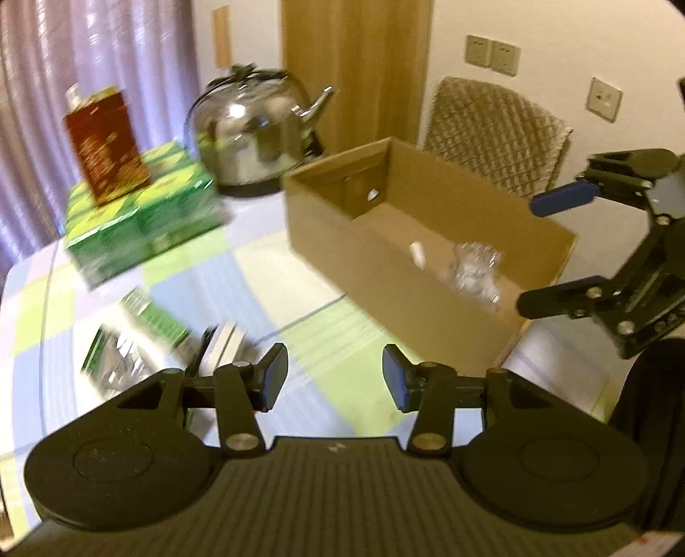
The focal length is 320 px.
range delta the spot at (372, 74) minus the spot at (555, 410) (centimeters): 69.2
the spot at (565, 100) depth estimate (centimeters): 55.7
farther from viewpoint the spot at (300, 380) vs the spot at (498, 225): spot at (498, 225)
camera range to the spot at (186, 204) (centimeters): 45.5
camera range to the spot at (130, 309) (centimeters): 32.7
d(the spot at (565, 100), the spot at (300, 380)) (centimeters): 84.8
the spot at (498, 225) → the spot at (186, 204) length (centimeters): 47.3
